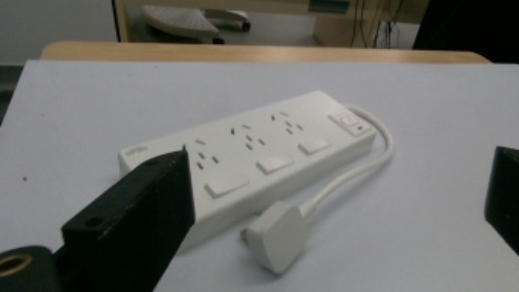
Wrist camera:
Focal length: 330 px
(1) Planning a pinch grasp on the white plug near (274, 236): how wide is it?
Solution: Somewhere near 3.9 centimeters.
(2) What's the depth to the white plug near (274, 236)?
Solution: About 20.4 centimeters from the camera.
